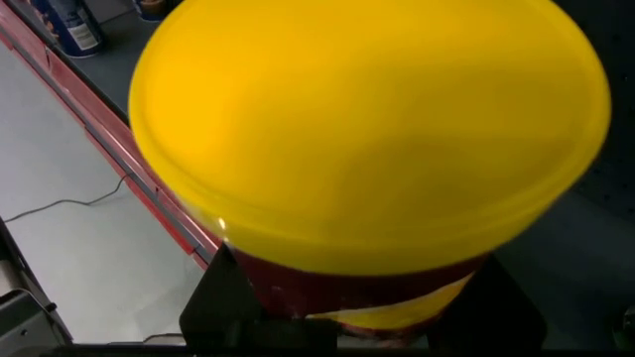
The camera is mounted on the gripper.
### Say which is nearer to the lens: the spot at <536, 238> or the spot at <71, 152>.
the spot at <536, 238>

### I'd like the distance from the camera to the spot at <138, 245>. Report lengths in metres.
about 1.22 m

### which one is more distant the spot at <143, 289> or the spot at <100, 179>
the spot at <100, 179>

### Along the viewing direction, how far away is the spot at <30, 164> (metres)?
about 1.41 m

### If you stretched a string from the spot at <138, 245> straight to the spot at <71, 152>, how long would it be (metres)?
about 0.59 m

